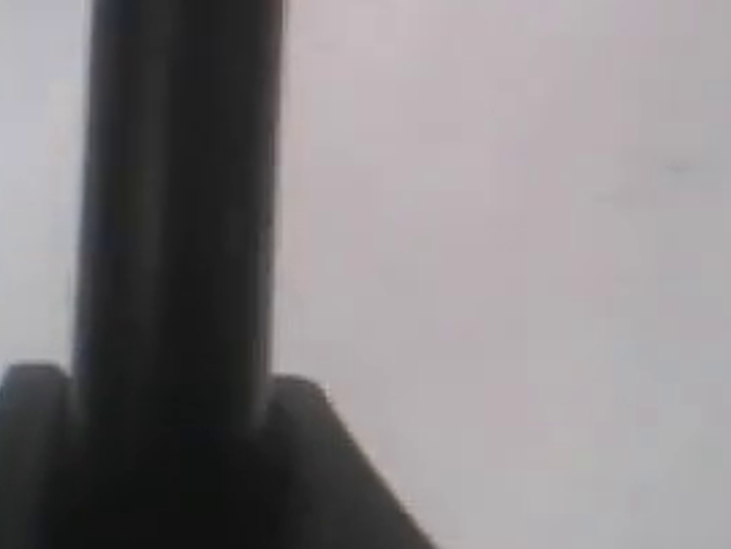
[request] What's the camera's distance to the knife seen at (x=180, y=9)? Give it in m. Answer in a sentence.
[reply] From the viewpoint of this photo, the knife seen at (x=180, y=9) is 0.105 m away.
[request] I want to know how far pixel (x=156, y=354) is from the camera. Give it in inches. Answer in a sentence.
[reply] The camera sees pixel (x=156, y=354) at a depth of 4.2 in.
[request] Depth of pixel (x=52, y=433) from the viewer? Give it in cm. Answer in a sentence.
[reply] In this image, the depth of pixel (x=52, y=433) is roughly 10.7 cm.
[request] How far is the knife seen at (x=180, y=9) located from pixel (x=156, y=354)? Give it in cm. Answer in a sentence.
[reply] Measured point to point, the knife seen at (x=180, y=9) and pixel (x=156, y=354) are 2.8 cm apart.
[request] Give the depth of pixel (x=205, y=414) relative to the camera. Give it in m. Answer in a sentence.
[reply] The estimated depth of pixel (x=205, y=414) from the camera is 0.106 m.
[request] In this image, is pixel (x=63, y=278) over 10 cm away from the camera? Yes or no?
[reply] yes
